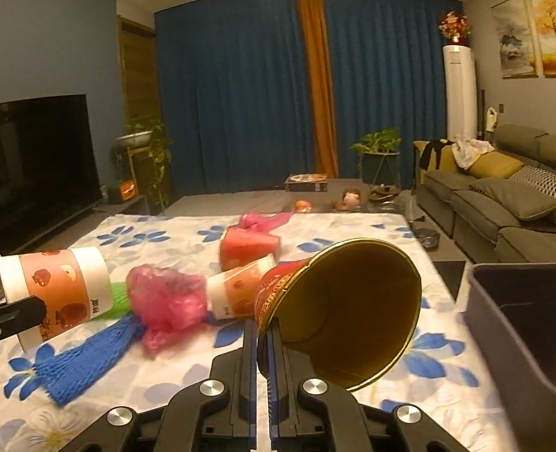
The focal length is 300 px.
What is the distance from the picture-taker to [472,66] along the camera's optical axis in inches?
94.42

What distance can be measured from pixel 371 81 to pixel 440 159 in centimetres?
121.2

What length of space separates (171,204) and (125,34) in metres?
2.087

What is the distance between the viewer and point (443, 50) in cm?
258.0

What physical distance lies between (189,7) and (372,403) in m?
3.965

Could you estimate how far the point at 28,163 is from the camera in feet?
4.153

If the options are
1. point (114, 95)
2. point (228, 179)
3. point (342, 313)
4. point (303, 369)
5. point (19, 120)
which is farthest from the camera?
point (228, 179)

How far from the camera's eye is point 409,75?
9.413ft

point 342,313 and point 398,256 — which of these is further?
point 342,313

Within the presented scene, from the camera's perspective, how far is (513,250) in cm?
109.3

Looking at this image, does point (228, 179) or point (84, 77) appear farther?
point (228, 179)

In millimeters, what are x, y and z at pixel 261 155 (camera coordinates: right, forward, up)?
(-182, 3420, 816)

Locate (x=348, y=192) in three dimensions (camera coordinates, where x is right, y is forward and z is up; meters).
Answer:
(0.357, 1.499, 0.173)

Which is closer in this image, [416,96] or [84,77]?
[84,77]

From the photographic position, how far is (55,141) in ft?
4.822

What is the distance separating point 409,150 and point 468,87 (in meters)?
1.072

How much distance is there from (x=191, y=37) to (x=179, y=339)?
3648 millimetres

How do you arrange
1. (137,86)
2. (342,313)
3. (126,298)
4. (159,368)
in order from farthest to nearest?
1. (137,86)
2. (126,298)
3. (159,368)
4. (342,313)

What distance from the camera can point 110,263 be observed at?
518 mm

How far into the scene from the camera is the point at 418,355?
269mm

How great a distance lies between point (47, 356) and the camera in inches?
10.84

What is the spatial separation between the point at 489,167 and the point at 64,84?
10.717 ft

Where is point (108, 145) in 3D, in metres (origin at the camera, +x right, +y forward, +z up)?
(-1.443, 2.234, 0.735)
